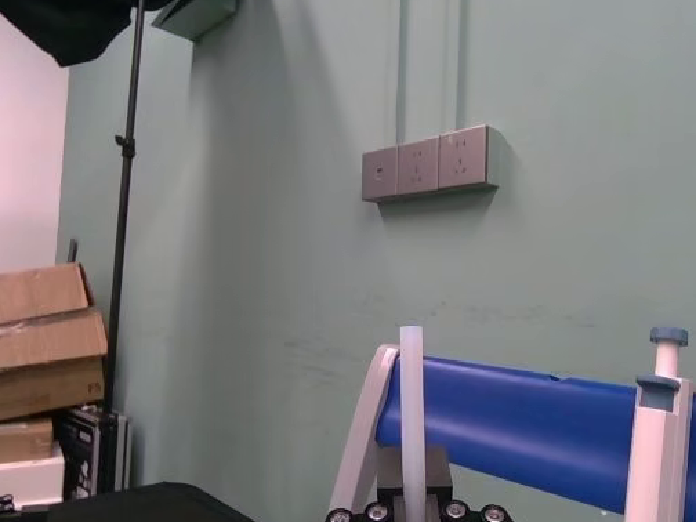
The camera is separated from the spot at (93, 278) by 2165 millimeters.
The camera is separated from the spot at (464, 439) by 355 millimeters.
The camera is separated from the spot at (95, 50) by 1268 millimeters.
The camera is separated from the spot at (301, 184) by 1181 millimeters.
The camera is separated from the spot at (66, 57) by 1231 millimeters.
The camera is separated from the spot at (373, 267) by 998 millimeters.
